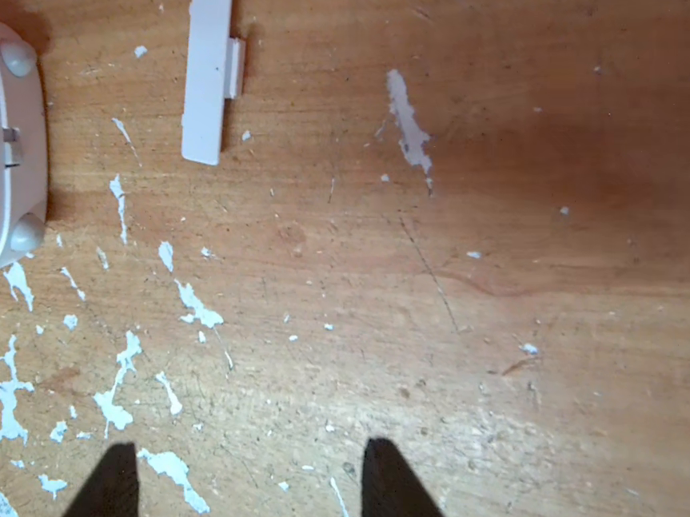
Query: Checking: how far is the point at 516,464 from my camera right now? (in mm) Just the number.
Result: 175
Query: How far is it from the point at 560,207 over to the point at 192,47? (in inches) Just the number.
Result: 4.6
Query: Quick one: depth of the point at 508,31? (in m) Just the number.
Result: 0.147
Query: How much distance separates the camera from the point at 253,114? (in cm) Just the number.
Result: 16.8
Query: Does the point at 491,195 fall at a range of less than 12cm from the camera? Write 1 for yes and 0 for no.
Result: 0
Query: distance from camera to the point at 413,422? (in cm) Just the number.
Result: 17.9
